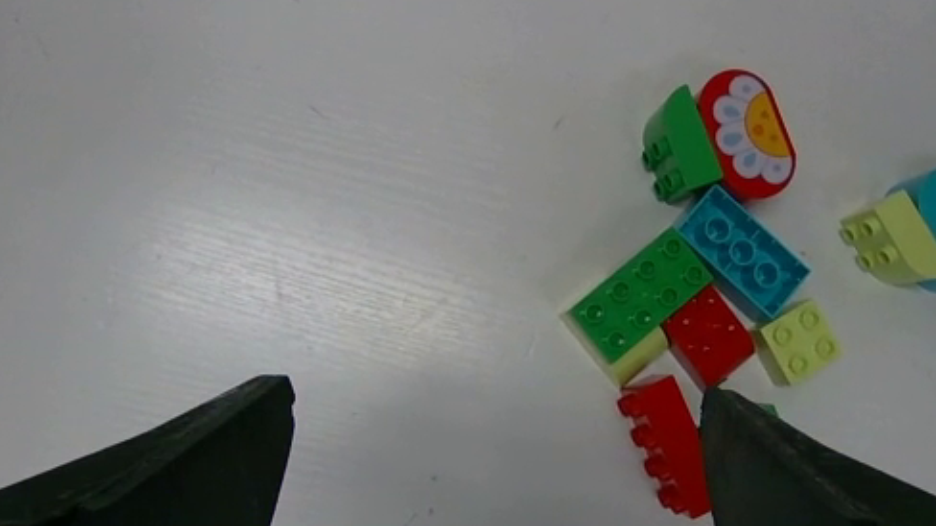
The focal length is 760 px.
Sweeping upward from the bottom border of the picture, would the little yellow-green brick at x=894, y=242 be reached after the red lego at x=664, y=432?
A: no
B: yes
B
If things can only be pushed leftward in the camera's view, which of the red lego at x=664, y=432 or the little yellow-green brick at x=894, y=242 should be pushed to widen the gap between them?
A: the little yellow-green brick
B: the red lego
B
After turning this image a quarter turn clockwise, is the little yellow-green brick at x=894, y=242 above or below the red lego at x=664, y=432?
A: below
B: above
A
